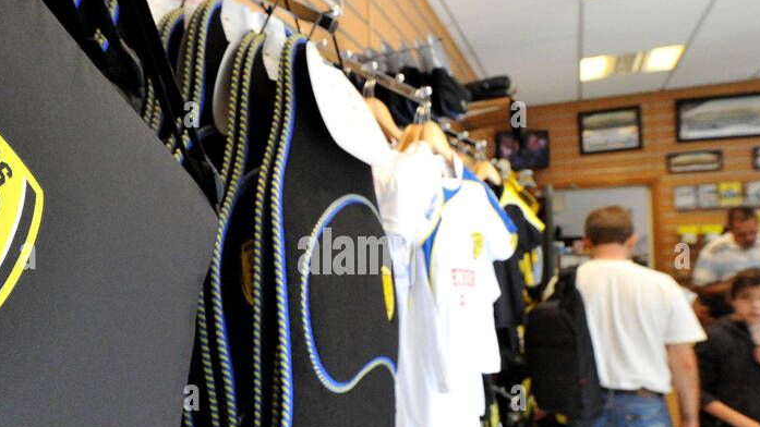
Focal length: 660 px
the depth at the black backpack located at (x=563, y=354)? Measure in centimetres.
243.3 cm

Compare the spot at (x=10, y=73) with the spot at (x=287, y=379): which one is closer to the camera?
The spot at (x=10, y=73)

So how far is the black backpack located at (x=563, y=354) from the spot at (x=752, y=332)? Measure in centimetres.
75.3 cm

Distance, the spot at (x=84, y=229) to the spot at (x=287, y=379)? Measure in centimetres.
32.1 cm

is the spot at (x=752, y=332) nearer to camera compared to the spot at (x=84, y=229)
No

